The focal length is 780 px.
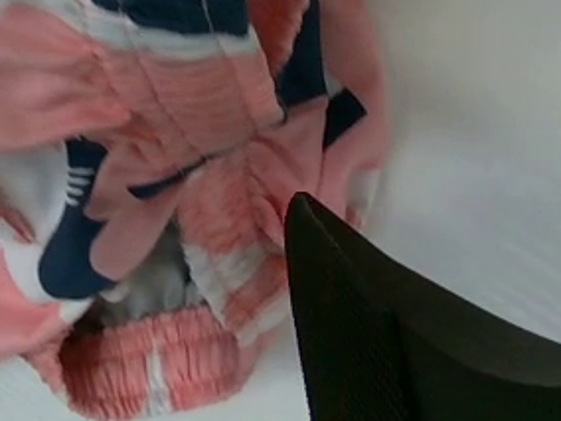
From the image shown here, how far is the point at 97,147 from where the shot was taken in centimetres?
15.2

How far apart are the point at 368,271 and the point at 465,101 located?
119 mm

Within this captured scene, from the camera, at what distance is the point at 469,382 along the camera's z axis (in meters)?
0.067

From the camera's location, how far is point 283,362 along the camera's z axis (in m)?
0.245

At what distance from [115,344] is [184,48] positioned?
0.148 metres

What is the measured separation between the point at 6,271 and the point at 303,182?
8.1cm

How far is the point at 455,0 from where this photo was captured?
0.206 meters

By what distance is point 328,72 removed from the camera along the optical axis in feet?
0.673

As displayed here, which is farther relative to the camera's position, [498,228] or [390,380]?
[498,228]

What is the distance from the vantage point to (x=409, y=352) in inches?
3.17

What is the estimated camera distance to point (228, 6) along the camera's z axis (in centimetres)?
11.0

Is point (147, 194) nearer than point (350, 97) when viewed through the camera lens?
Yes

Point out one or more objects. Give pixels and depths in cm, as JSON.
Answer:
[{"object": "bunched elastic waistband", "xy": [166, 360], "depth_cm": 23.7}]

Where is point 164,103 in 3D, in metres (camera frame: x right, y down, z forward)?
(-0.020, -0.018, 0.131)

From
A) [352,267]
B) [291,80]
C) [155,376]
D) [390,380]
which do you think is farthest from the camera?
[155,376]

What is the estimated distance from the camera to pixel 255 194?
21.3 cm

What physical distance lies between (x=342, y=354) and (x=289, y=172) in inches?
4.19

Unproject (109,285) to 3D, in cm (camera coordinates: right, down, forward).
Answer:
(-4.1, 1.8, 18.5)
